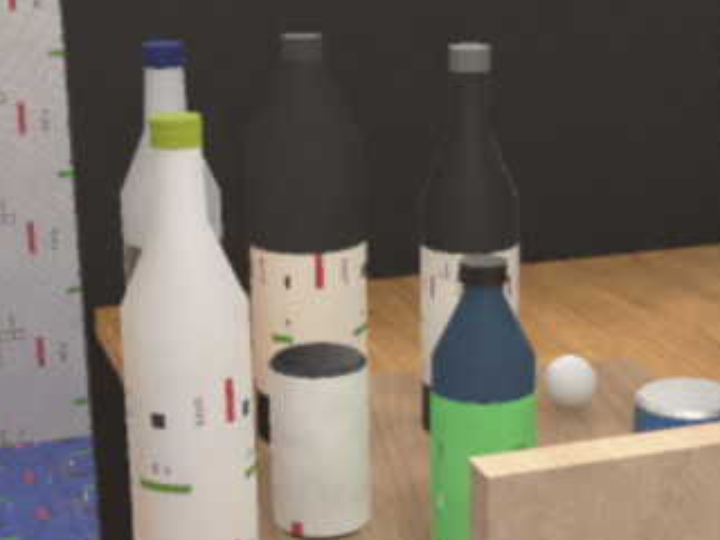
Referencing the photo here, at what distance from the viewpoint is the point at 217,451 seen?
39.41 inches

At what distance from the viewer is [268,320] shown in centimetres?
127.1

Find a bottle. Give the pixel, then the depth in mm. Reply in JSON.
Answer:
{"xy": [304, 217], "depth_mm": 1238}

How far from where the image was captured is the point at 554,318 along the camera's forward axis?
1.61m

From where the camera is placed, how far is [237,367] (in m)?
1.00

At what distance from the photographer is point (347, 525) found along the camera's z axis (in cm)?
112.2

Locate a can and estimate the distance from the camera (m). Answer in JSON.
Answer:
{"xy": [685, 403], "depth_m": 1.264}

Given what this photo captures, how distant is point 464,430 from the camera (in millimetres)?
1027

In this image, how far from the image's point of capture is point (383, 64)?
5.573ft
